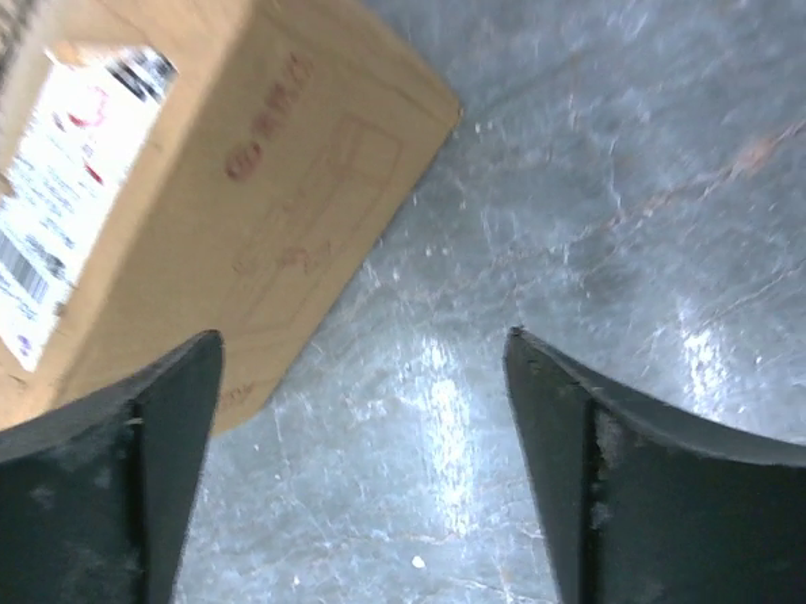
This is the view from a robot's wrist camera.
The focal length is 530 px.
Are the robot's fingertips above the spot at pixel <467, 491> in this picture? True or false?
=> True
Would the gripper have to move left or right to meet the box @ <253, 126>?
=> Left
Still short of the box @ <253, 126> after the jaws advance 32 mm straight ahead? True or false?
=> True
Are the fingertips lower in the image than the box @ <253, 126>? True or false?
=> True
